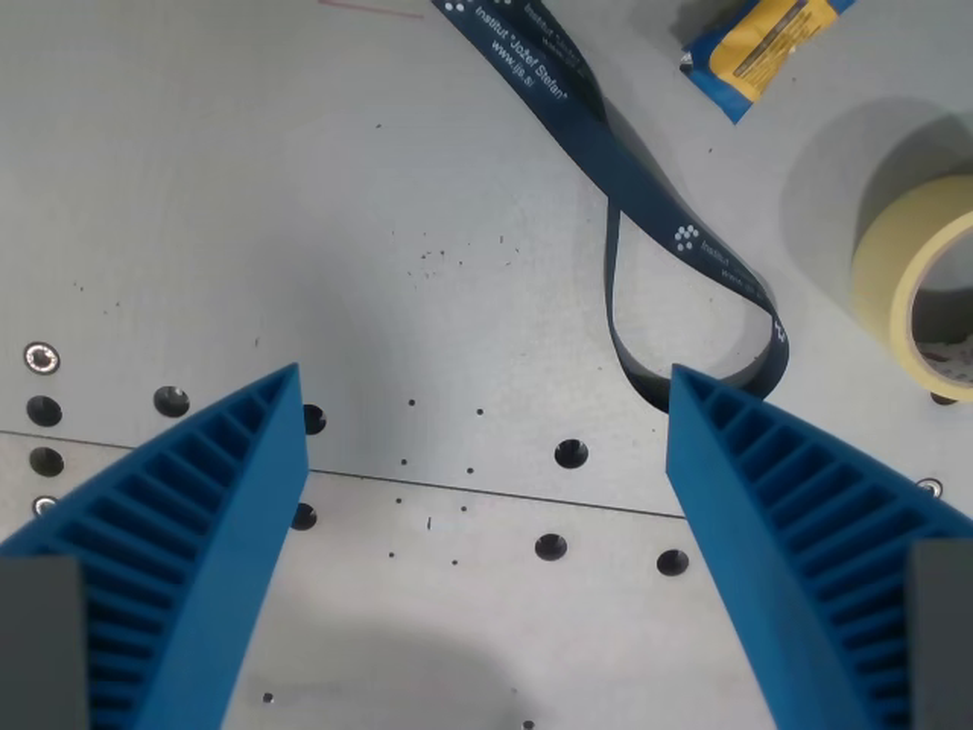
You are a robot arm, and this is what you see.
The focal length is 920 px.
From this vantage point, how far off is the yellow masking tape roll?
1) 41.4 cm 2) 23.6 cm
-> 1) 41.4 cm
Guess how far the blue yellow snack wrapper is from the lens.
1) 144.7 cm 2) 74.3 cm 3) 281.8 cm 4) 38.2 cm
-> 4) 38.2 cm
